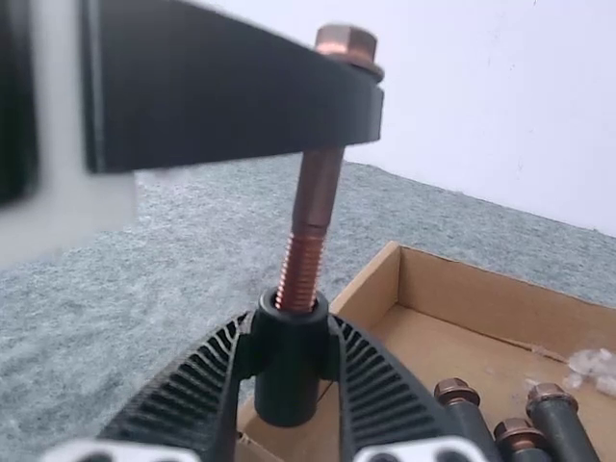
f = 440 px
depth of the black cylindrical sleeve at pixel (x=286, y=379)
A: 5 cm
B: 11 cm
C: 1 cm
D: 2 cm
B

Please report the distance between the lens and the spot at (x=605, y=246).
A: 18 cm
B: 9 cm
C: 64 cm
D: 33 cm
D

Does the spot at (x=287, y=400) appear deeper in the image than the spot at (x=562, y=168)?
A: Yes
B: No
B

